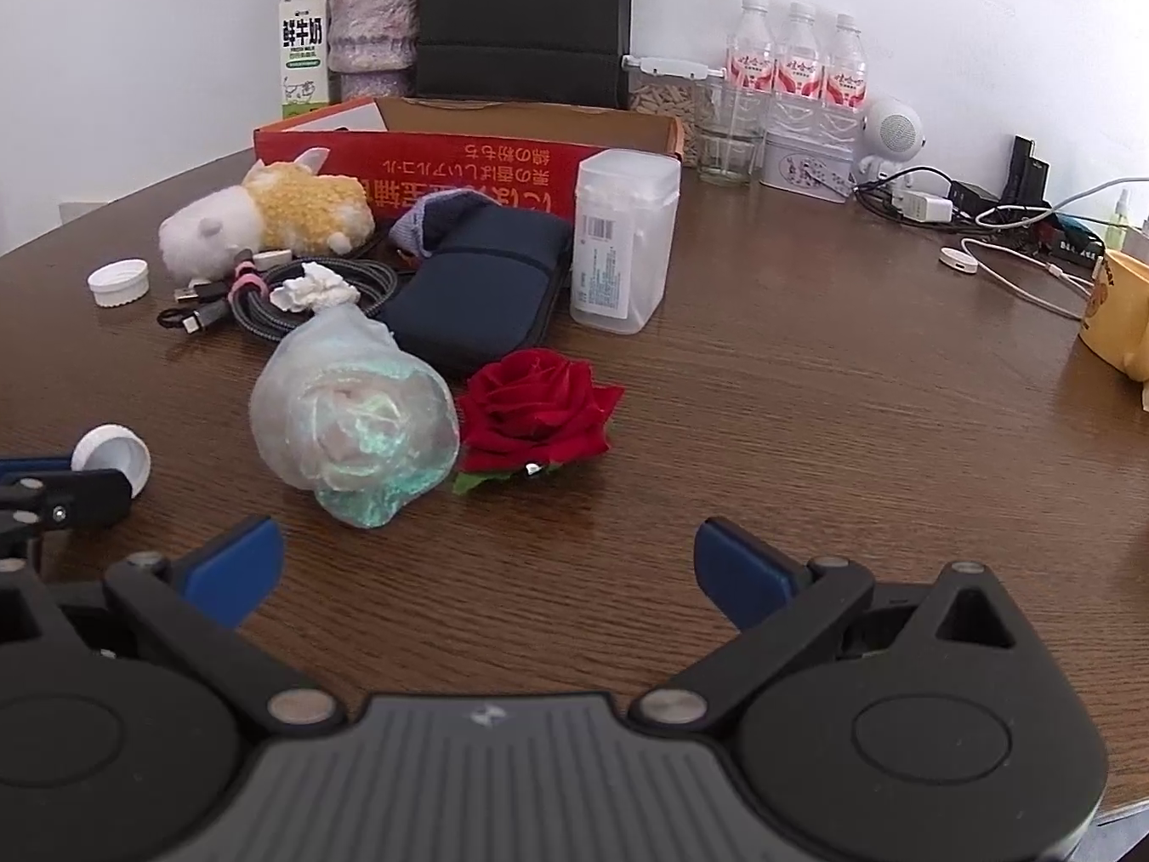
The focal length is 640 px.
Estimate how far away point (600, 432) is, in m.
0.21
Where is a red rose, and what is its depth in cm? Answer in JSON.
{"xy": [533, 408], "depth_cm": 20.4}
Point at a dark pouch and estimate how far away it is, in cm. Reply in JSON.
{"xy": [481, 299], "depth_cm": 28.2}
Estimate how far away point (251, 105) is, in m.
0.94
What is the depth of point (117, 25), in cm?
93.4
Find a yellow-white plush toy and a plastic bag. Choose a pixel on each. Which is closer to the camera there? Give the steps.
Yellow-white plush toy: at (292, 208), depth ≈ 36.2 cm
Plastic bag: at (354, 423), depth ≈ 17.7 cm
Compare the depths: 17.7 < 36.2
Closer: plastic bag
